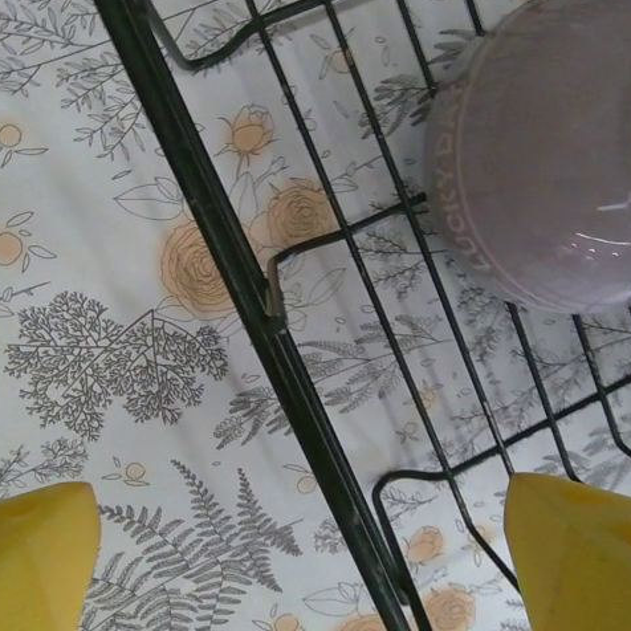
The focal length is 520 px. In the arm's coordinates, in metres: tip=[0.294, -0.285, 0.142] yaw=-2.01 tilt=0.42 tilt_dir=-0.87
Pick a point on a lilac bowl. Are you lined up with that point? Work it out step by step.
Lilac bowl: at (562, 154)
Going straight down, the gripper lands at: (242, 374)
Error right in the image ~ 0.087 m
Error up in the image ~ 0.074 m
Image right, in the arm's axes = (cos(yaw), sin(yaw)) = (cos(-2.01), sin(-2.01)) = (-0.425, -0.905)
Image up, in the arm's axes = (-sin(yaw), cos(yaw)) = (0.905, -0.425)
Move = error right * image right + error up * image up = 0.087 * (-0.425, -0.905) + 0.074 * (0.905, -0.425) = (0.030, -0.110) m
New position = tip + move = (0.294, -0.285) + (0.030, -0.110) = (0.324, -0.395) m
Length of the move = sqrt(0.030**2 + (-0.110)**2) = 0.114 m
Lined up (within 0.02 m)? 0.114 >= 0.02, so no
